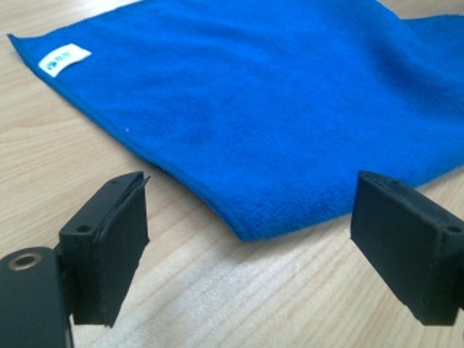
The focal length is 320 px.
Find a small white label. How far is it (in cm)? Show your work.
Pixel: (67, 54)
Edge pixels: (44, 69), (79, 48)
Size in pixels = sqrt((79 - 44)**2 + (69 - 48)**2) = 41 px
Real size ~ 3.1 cm
Depth = focal length * real size / size in pixels = 320 * 3.1 / 41 = 24.2 cm
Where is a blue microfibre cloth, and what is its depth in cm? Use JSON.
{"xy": [270, 96], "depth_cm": 21.3}
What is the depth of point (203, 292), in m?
0.14
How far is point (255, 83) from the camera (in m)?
0.22
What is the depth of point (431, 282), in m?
0.07
